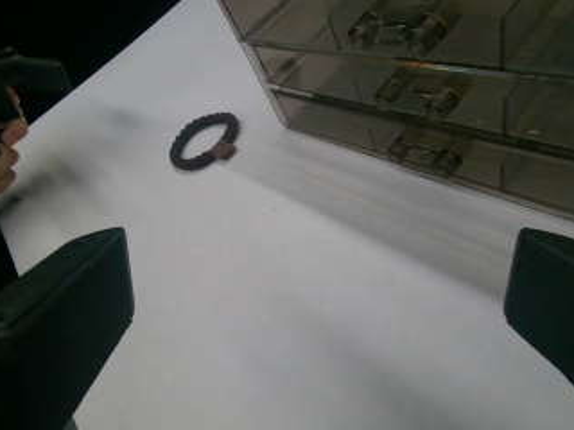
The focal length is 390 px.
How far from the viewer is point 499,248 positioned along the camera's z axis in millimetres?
171

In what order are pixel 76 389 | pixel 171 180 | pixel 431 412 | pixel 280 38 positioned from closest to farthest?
1. pixel 76 389
2. pixel 431 412
3. pixel 280 38
4. pixel 171 180

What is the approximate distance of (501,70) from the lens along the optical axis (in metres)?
0.133

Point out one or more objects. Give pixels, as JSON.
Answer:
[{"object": "band", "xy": [205, 140]}]

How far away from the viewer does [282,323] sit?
19.0cm

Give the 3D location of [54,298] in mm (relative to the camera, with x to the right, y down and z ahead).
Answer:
(-37, 13, 62)

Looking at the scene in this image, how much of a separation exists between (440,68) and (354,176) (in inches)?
3.47

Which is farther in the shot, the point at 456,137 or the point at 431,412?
the point at 456,137

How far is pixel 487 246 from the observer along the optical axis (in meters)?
0.173

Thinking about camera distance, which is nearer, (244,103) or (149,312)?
(149,312)

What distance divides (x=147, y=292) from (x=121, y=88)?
1.007 ft

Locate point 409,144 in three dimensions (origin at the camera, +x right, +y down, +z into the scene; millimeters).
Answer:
(62, -36, 196)

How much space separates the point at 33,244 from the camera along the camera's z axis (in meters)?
0.323

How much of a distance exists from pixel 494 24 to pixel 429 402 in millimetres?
133

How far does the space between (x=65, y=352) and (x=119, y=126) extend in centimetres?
37.3

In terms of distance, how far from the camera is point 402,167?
0.218 meters

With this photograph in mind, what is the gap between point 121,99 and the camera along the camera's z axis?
0.430 meters

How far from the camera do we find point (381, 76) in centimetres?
17.6
